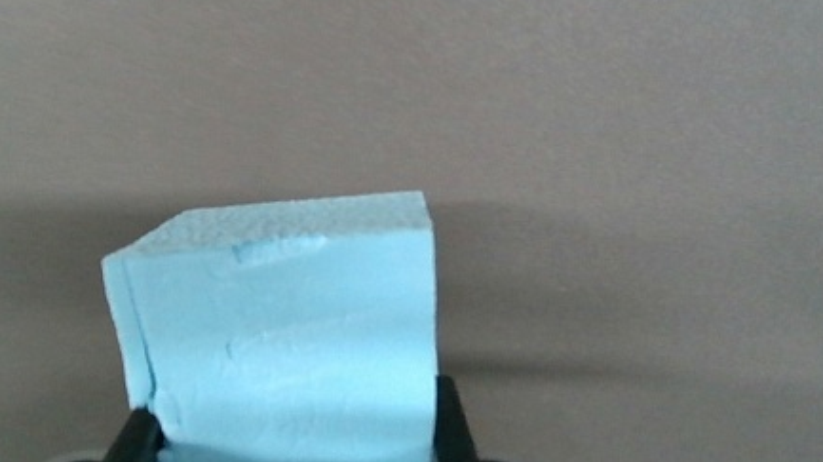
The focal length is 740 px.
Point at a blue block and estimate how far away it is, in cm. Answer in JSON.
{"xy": [278, 322], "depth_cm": 12.4}
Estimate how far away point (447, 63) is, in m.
0.206
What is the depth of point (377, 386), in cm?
12.6
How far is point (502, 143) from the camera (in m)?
0.208
